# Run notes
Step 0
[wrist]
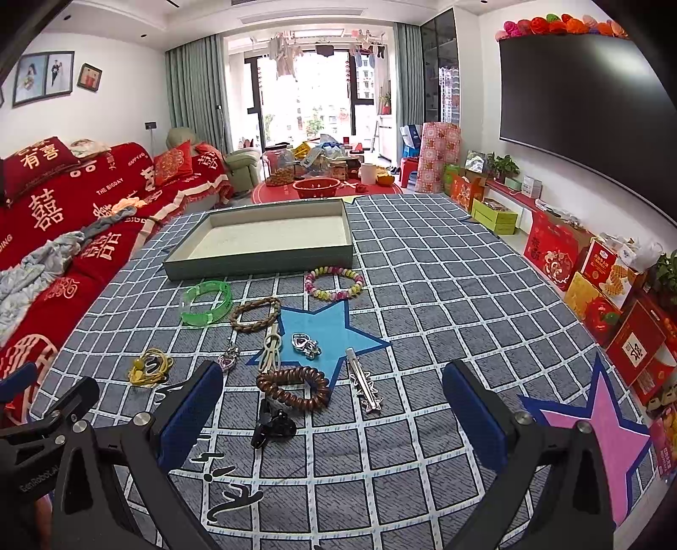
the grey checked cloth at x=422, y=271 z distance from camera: 0.344m.
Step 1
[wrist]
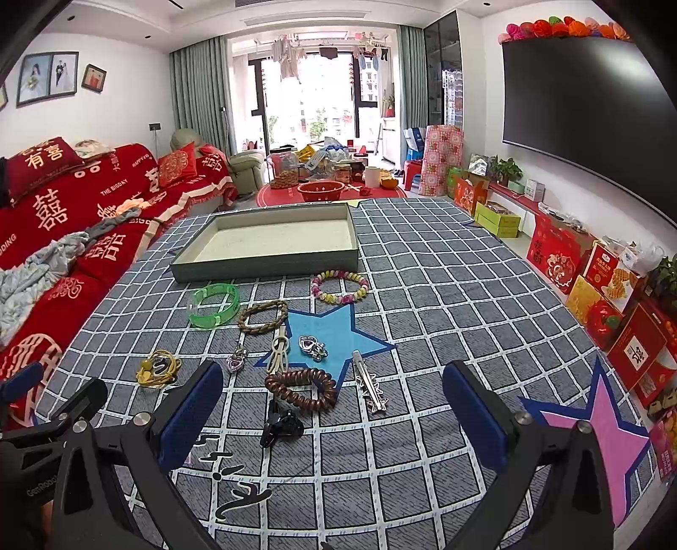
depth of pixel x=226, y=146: 2.901m.
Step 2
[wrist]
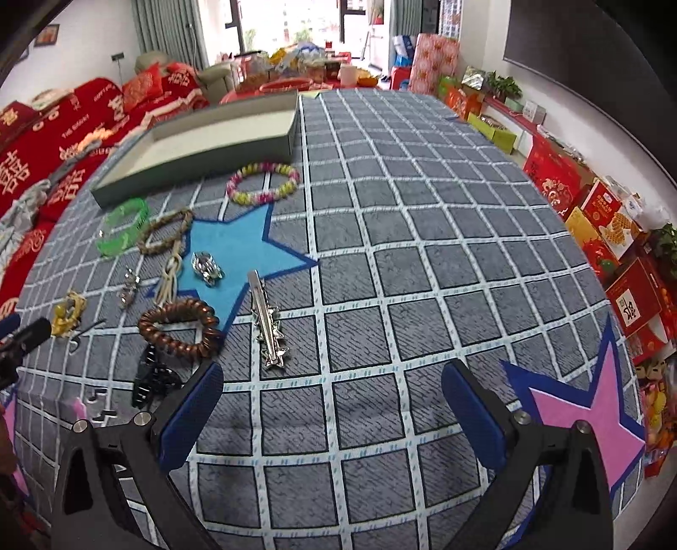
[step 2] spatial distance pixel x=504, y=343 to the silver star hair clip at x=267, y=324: 0.150m.
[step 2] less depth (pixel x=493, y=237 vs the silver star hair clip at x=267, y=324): The silver star hair clip at x=267, y=324.
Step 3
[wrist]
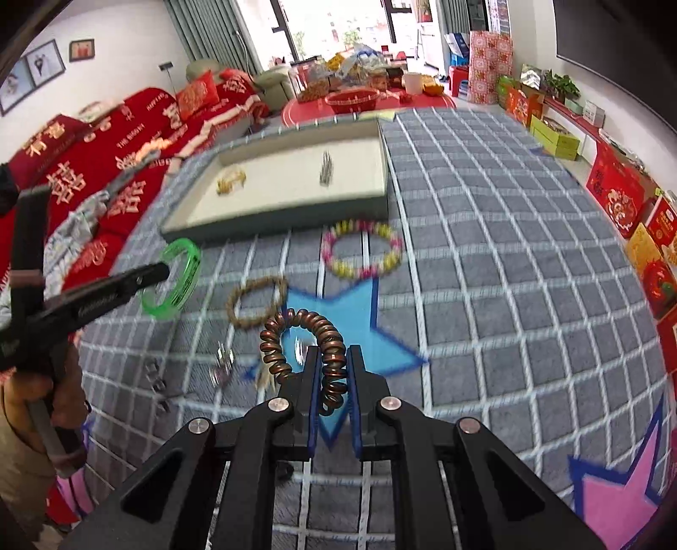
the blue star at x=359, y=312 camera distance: 0.199m.
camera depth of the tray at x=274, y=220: 0.258m.
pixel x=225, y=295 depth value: 0.241m.
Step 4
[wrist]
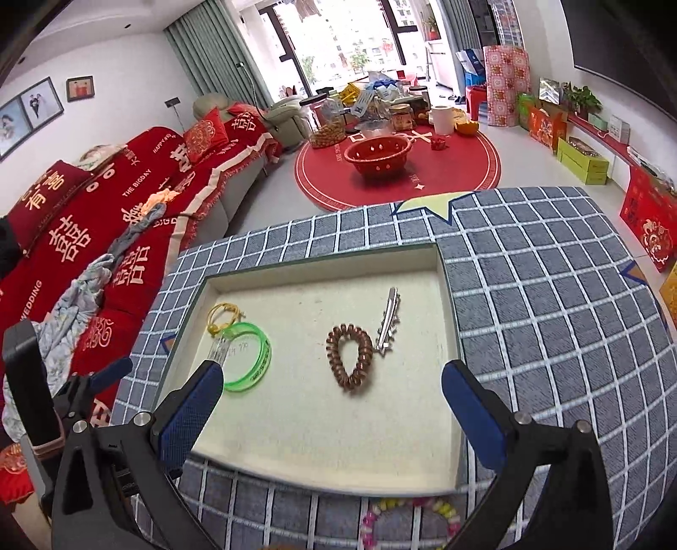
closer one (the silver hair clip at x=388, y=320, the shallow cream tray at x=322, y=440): The shallow cream tray.
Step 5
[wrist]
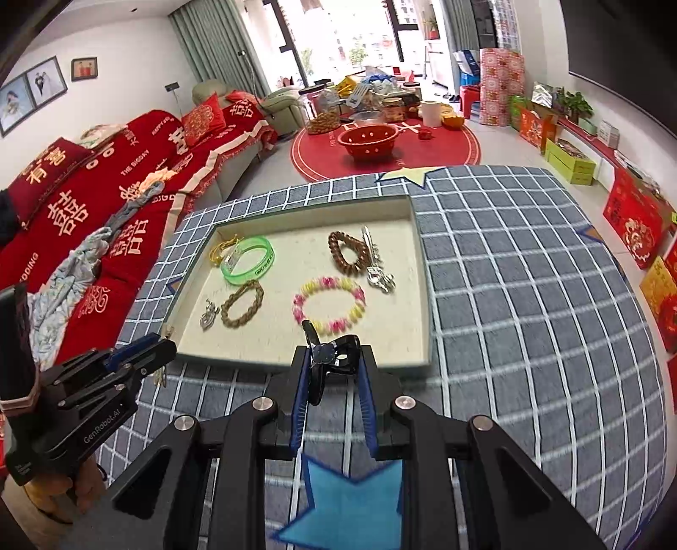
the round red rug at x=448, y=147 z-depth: 0.656m.
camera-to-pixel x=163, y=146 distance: 1.464m.
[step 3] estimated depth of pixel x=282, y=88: 1.890m.
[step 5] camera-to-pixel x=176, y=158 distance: 1.537m.
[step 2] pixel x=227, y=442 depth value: 0.114m.
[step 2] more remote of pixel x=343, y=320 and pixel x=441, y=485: Pixel x=343, y=320.
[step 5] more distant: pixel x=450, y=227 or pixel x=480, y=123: Pixel x=480, y=123.
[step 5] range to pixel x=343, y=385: 0.211m.
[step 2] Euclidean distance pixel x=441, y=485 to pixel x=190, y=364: 0.161m.
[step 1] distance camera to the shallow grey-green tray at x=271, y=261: 0.349m.
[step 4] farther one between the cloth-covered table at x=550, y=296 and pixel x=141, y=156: Pixel x=141, y=156.
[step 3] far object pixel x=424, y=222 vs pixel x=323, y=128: Pixel x=323, y=128.
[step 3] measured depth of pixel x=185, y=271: 0.186m.
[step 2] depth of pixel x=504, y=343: 0.139m.
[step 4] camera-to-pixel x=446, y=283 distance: 0.204m.
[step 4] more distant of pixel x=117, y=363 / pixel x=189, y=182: Pixel x=189, y=182.
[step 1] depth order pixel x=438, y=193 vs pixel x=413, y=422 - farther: Pixel x=438, y=193.
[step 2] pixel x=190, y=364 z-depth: 0.140m.
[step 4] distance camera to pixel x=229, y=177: 1.375m.
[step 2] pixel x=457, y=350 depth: 0.139m.
